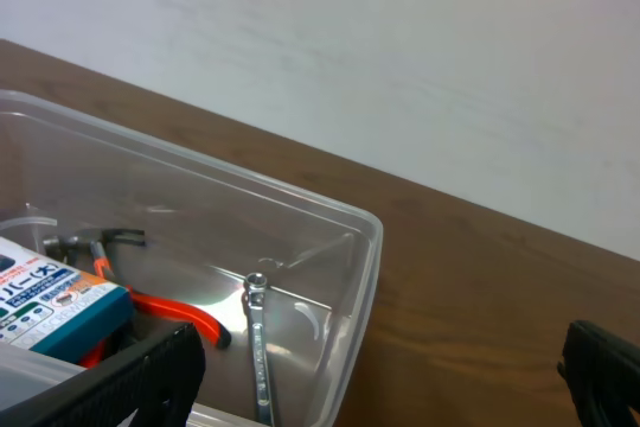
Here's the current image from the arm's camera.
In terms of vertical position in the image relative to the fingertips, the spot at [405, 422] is further down.
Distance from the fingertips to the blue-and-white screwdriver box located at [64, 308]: 214 mm.
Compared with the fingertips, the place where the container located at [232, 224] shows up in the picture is higher.
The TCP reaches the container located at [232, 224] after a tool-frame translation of 119 mm to the left, 70 mm down and 212 mm forward.
